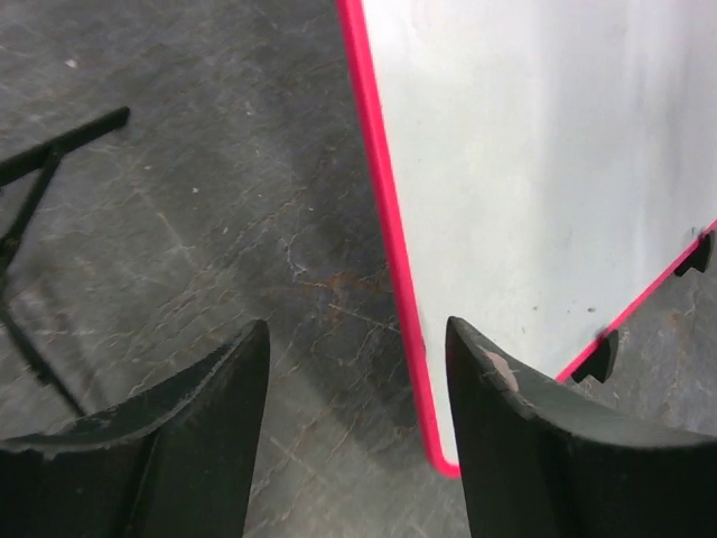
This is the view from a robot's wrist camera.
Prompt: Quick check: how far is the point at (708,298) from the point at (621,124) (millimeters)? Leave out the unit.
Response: 222

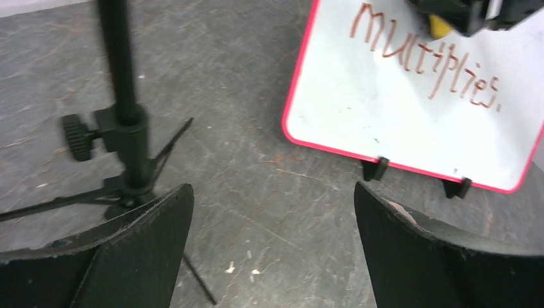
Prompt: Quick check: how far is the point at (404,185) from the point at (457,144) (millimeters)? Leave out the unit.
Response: 93

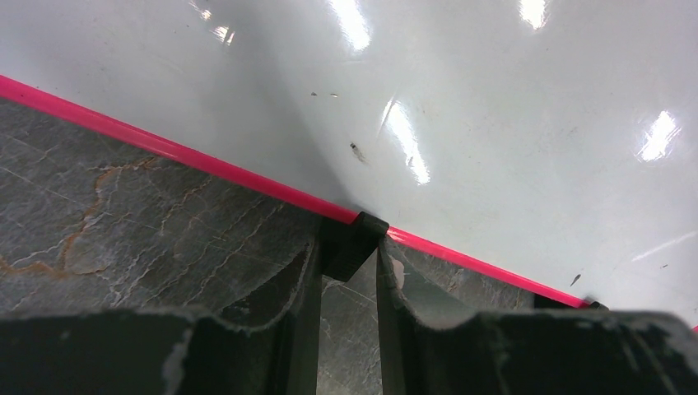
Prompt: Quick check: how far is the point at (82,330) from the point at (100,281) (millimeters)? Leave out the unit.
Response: 107

